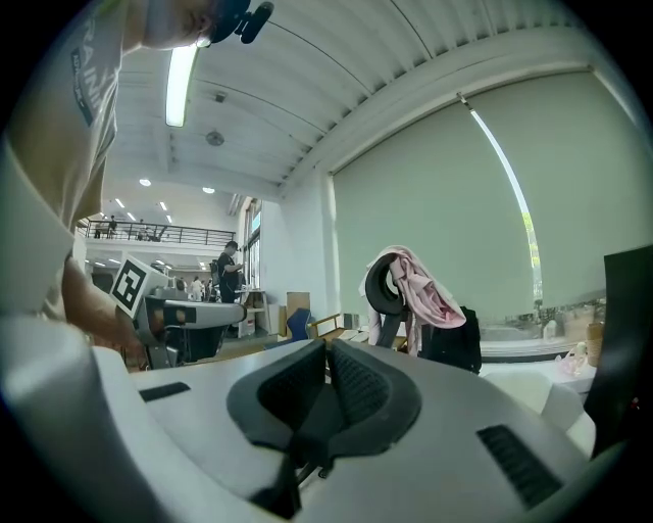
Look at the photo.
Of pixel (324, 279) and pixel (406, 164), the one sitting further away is pixel (324, 279).
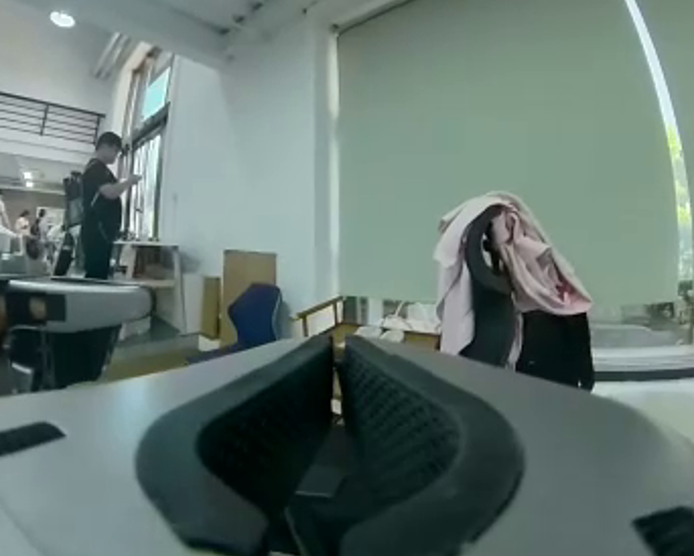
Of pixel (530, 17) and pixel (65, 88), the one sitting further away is pixel (65, 88).
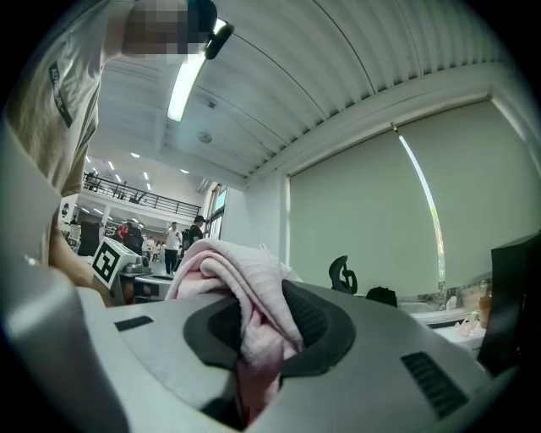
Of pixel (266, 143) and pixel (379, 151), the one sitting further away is pixel (266, 143).
